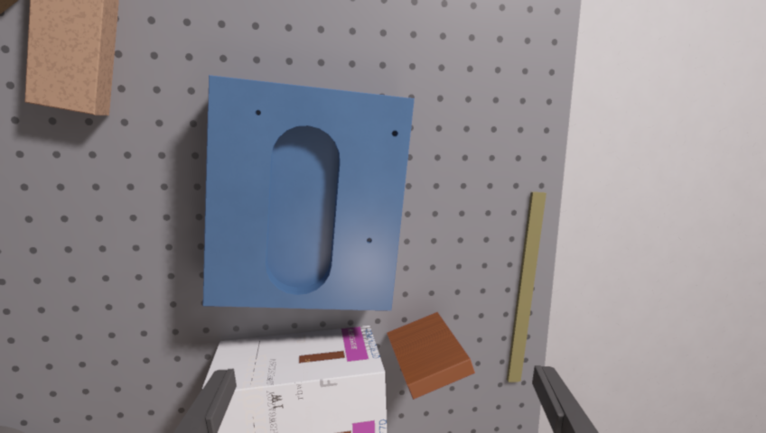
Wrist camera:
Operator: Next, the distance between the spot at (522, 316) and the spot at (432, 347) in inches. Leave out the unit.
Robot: 4.8
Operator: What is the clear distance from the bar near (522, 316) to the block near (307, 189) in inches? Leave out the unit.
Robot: 5.4
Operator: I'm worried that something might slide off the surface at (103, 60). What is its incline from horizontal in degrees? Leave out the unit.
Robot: 89
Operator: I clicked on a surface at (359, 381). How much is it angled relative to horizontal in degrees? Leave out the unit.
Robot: 1
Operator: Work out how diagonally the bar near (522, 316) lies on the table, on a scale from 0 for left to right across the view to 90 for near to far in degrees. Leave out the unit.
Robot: 86
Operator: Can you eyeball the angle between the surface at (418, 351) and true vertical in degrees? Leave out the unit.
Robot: 0
